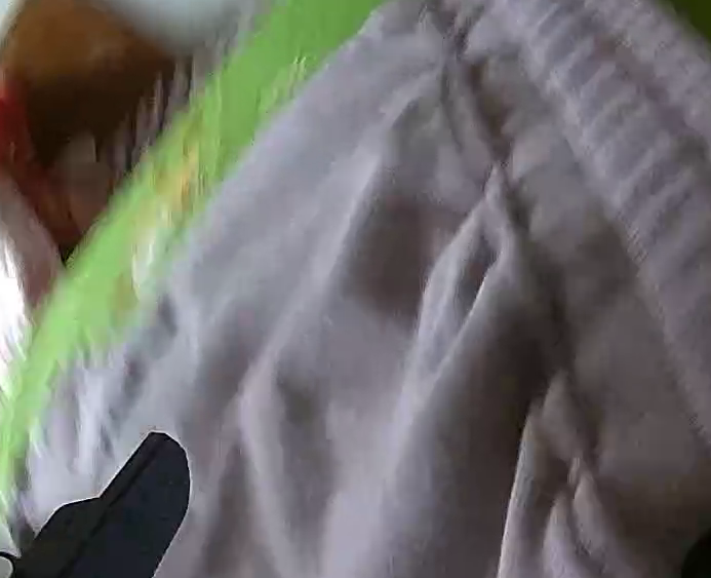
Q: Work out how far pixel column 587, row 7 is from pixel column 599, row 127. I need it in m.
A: 0.04 m
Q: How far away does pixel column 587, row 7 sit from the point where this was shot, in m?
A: 0.14 m
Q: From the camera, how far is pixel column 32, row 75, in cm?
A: 148 cm
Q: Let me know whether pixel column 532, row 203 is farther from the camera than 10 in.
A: no
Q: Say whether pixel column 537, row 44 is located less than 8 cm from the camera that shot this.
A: no
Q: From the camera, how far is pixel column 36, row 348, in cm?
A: 62 cm
